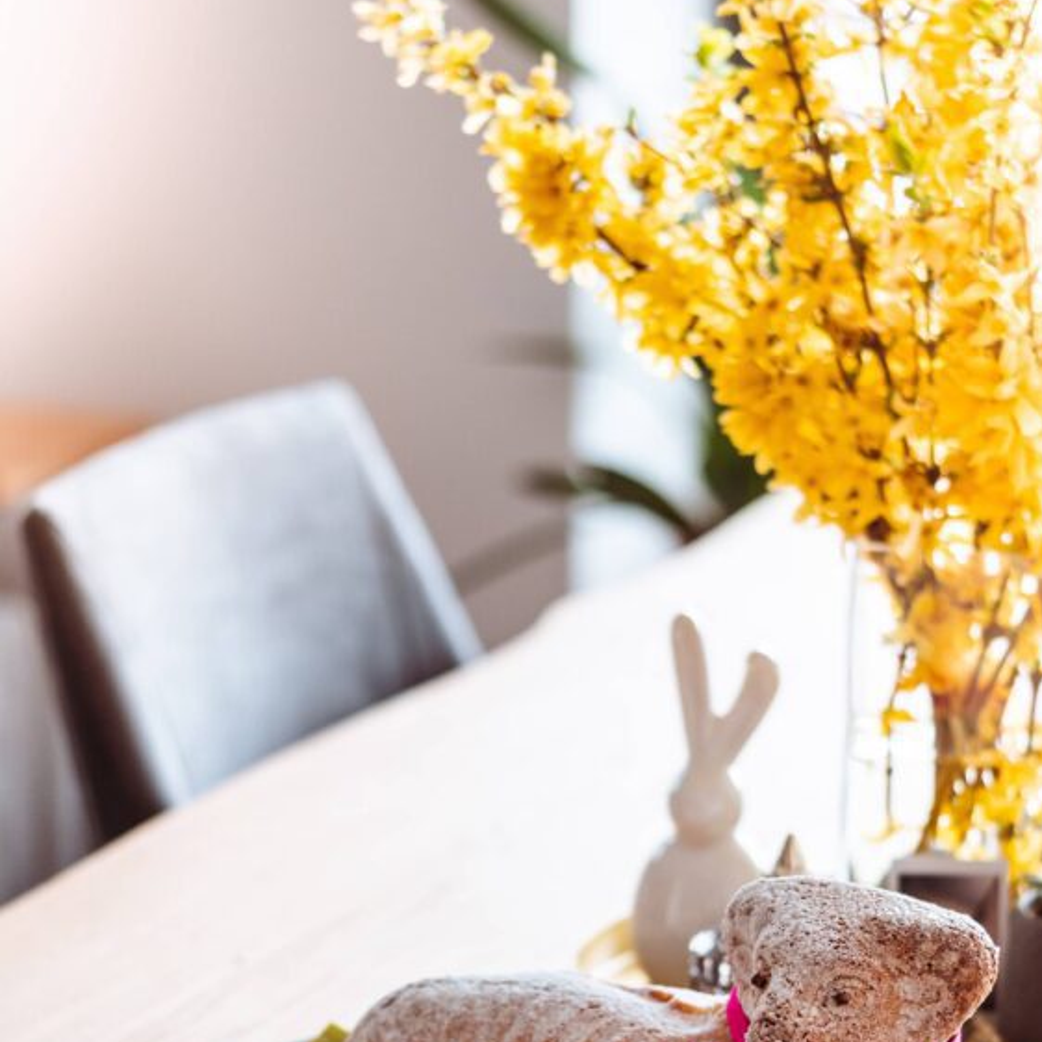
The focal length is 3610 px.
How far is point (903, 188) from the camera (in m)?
1.596
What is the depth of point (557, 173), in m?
1.663
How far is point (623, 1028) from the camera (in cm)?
152.1
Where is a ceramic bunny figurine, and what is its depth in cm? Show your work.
Position in the image: (699, 816)
Endpoints: (673, 983), (696, 625)
Size in the image = √((696 − 673)² + (983 − 625)²) = 359 px
Actual size ≈ 17.3 cm
Depth = focal length × actual size / size in the image = 3610 × 17.3 / 359 = 174.0 cm
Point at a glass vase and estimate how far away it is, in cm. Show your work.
Position in the image: (950, 711)
Endpoints: (946, 855), (950, 555)
Size in the image = √((950 − 946)² + (855 − 555)²) = 300 px
Actual size ≈ 14.3 cm
Depth = focal length × actual size / size in the image = 3610 × 14.3 / 300 = 172.1 cm
